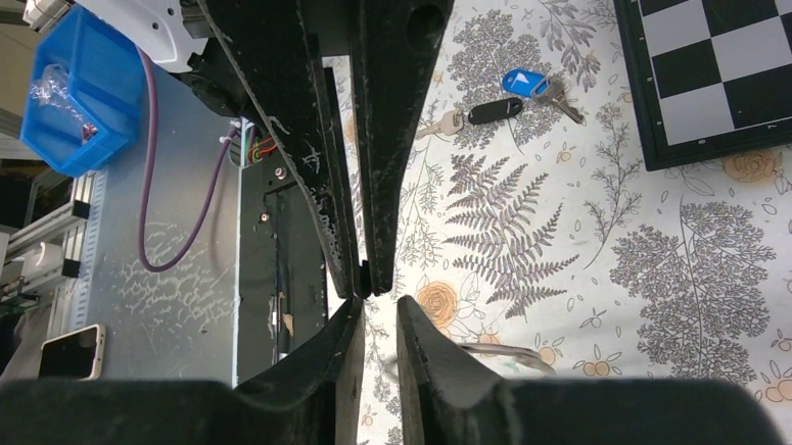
Within the frame, could more equal-width items be lined up side by side to the left of the black-and-white checkerboard located at (716, 51) than to its right?
a. yes b. no
-> a
Would you need to add to the black-and-white checkerboard located at (716, 51)'s x-coordinate to reach the centre's x?
a. yes b. no
-> b
If the blue key located at (523, 82) were dragged vertically to the bottom of the photo, would the bottom-right quarter contain it?
a. no b. yes
-> b
